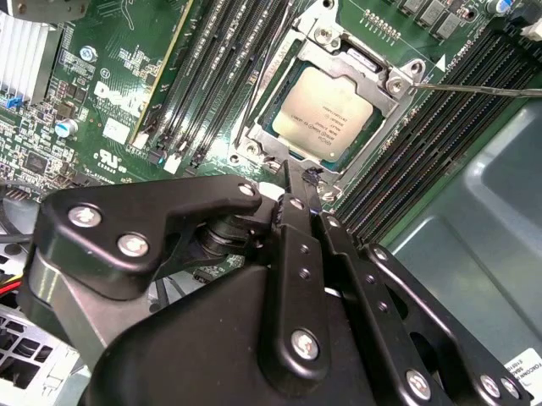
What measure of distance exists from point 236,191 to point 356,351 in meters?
0.058

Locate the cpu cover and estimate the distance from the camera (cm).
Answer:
(392,106), 17.5 cm

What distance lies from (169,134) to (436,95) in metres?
0.146

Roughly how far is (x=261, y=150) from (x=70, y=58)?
0.364 feet

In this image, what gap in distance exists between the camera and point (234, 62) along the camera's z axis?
17.1 centimetres

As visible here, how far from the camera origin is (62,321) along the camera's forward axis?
6.8 cm

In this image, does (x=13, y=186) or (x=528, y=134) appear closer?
(x=528, y=134)

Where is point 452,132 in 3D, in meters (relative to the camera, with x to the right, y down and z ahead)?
(0.101, -0.038, 0.184)

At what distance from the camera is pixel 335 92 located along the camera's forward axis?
0.564ft

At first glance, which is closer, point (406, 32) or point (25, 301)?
point (25, 301)

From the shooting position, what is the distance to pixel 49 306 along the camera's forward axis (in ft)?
0.234

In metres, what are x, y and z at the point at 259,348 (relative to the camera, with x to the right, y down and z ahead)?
(-0.002, 0.029, 0.065)

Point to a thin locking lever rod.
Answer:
(473, 88)

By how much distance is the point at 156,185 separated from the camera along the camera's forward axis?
89 mm

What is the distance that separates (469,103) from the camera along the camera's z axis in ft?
0.586

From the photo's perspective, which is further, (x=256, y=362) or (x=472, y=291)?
(x=472, y=291)

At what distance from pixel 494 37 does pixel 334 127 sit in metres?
0.087

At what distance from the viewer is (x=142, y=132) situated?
173 mm

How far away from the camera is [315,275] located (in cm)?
8.5
